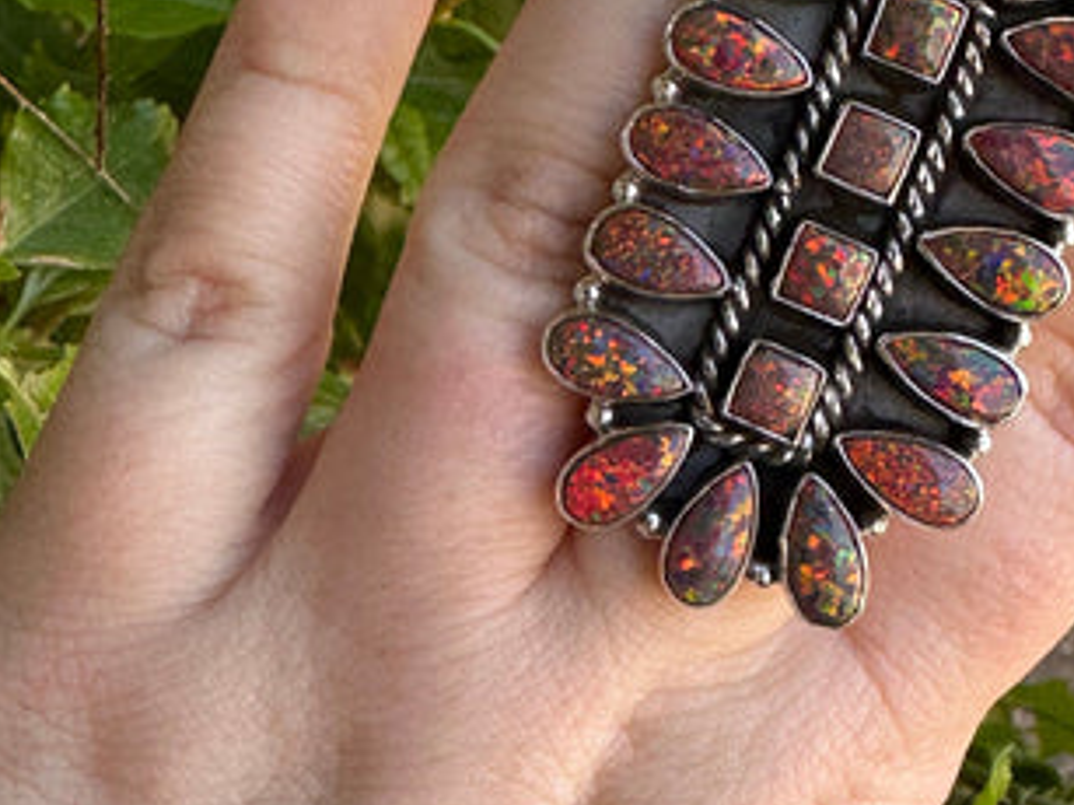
<question>Is the red opal stone near (823,558) less than 7 inches from the camera?
[A] No [B] Yes</question>
<answer>A</answer>
<question>Estimate how far from the lens the surface at (470,652) is.
[A] 2.3 inches [B] 1.1 inches [C] 9.2 inches [D] 4.6 inches</question>
<answer>C</answer>
<question>Which of the two, the surface at (631,180) or the surface at (36,197), is further from the camera?
[A] the surface at (631,180) [B] the surface at (36,197)</question>
<answer>B</answer>
<question>I'm wondering how far the red opal stone near (823,558) is from the large statement ring near (848,208).
[A] 1.8 inches [B] 1.1 inches</question>
<answer>B</answer>
<question>Estimate the distance between the camera and the large statement ring near (848,208).
[A] 3.9 inches [B] 14.3 inches [C] 6.0 inches [D] 9.3 inches</question>
<answer>D</answer>
<question>What's the 3D distance the surface at (631,180) to the surface at (512,323)?
[A] 0.6 inches [B] 1.2 inches</question>
<answer>A</answer>
<question>Are the camera and the surface at (512,323) more than 4 inches apart?
[A] No [B] Yes</question>
<answer>B</answer>
